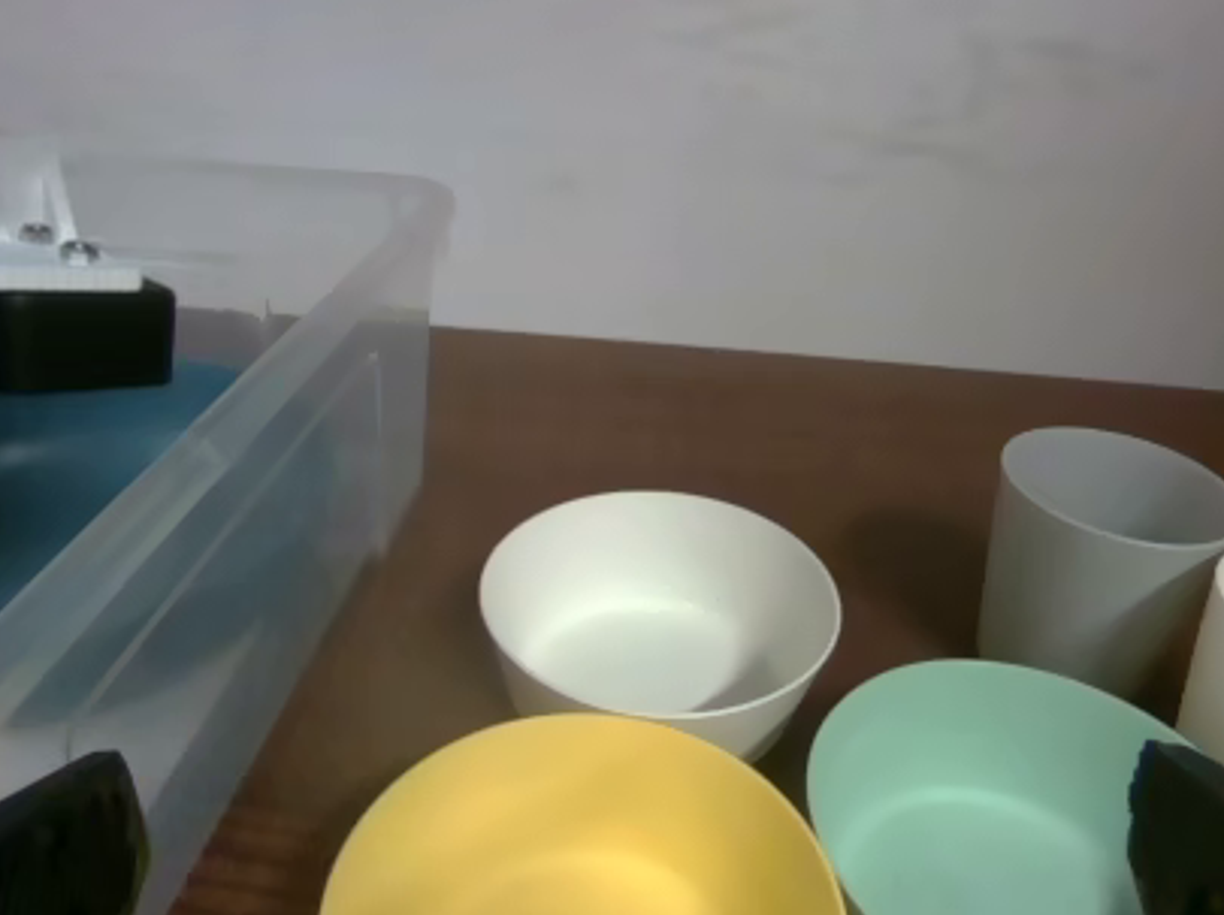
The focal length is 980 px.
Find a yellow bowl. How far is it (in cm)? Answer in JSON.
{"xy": [578, 859], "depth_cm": 27.9}
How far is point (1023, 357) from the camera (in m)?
0.604
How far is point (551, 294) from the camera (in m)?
0.614
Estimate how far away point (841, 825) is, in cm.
28.9
